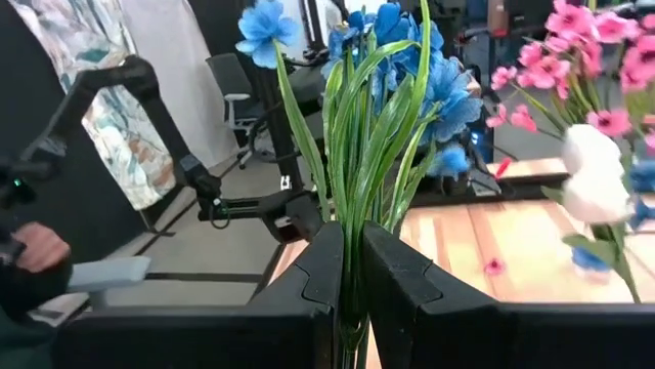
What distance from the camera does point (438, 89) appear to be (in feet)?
0.46

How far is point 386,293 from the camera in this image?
0.08 meters

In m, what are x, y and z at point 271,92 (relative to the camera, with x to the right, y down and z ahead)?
(-0.109, -0.180, 0.679)

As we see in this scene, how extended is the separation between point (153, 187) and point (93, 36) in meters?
1.12

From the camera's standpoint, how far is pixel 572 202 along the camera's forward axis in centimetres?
21.2

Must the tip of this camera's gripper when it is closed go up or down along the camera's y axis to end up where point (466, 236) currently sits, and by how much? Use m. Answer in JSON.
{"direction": "down", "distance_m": 0.083}

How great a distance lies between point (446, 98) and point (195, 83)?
352.4cm

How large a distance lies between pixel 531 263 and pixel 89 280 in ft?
3.21

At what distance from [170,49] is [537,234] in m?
3.29

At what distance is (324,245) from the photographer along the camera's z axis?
0.09 metres

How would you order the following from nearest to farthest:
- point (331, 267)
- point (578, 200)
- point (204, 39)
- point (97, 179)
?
point (331, 267) → point (578, 200) → point (97, 179) → point (204, 39)

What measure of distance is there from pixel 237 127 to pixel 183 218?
1119 mm

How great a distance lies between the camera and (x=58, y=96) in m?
2.02

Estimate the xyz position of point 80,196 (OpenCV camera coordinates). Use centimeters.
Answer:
(-159.5, 9.8, 215.2)

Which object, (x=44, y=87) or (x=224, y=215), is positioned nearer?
(x=224, y=215)

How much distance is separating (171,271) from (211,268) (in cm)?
28.9

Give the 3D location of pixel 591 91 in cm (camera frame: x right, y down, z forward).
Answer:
(27.1, -9.1, 33.6)

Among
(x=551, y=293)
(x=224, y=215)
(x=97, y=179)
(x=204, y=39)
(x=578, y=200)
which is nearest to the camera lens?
(x=578, y=200)

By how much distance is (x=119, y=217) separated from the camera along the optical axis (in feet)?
7.88

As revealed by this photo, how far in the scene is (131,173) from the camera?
2.42m

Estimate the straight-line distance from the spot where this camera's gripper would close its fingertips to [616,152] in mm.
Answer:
215

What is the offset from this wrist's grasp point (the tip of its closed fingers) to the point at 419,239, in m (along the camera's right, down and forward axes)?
(0.169, 0.092, 0.527)

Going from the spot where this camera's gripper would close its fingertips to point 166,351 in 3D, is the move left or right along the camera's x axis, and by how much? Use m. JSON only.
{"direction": "left", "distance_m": 0.027}

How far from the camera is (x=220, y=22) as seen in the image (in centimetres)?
335.0

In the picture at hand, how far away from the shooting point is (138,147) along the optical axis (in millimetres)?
2530

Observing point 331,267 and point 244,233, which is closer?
point 331,267
